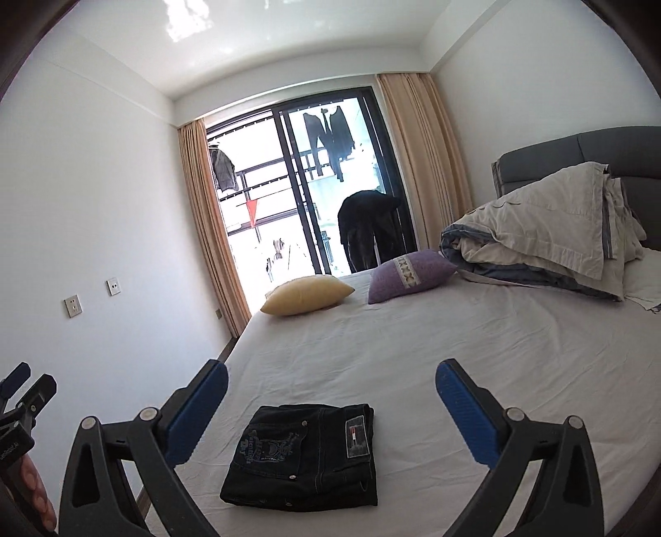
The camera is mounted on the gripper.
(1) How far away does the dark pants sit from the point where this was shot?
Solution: approx. 37.1 cm
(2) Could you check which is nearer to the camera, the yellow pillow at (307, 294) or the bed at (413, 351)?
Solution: the bed
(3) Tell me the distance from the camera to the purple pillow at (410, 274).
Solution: approx. 109.7 cm
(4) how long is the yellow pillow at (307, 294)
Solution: approx. 40.0 cm
